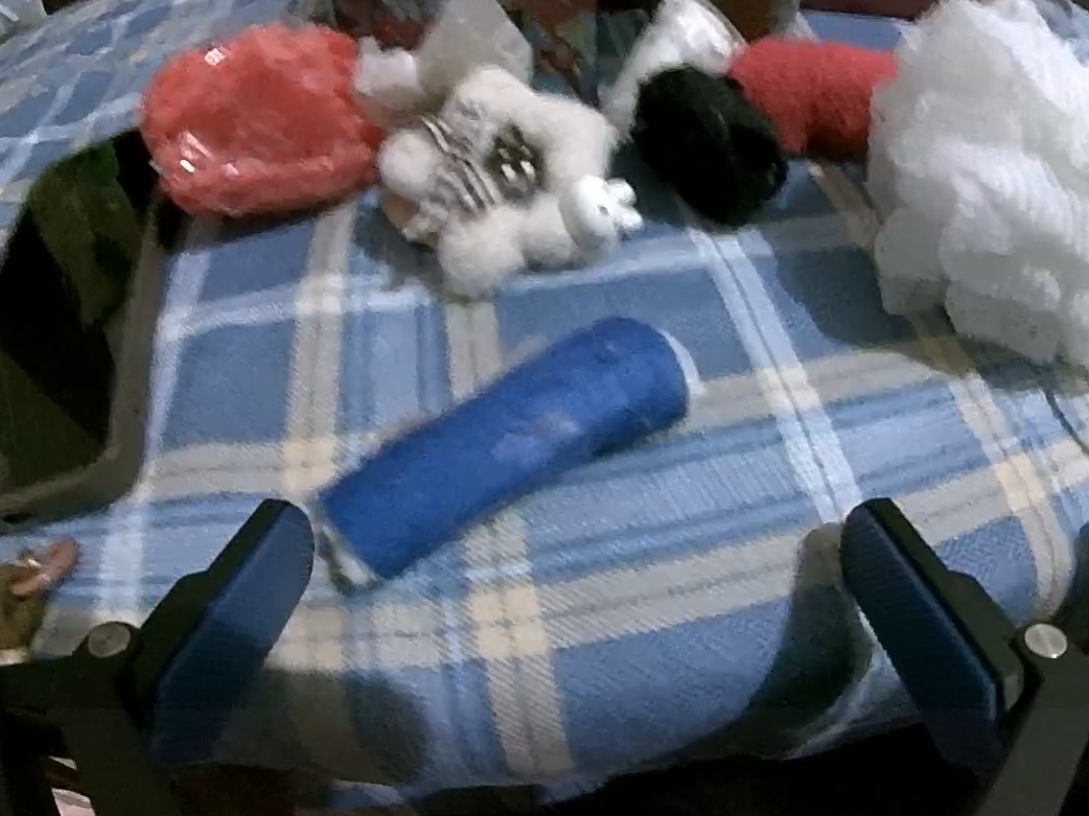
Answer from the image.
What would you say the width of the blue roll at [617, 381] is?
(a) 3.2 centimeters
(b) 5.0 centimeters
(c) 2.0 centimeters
(c) 2.0 centimeters

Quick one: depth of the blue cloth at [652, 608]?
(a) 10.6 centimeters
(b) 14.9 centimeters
(a) 10.6 centimeters

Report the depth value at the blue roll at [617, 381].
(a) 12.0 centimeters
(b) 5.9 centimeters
(a) 12.0 centimeters

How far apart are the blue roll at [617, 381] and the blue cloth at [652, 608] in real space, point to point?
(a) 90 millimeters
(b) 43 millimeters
(b) 43 millimeters

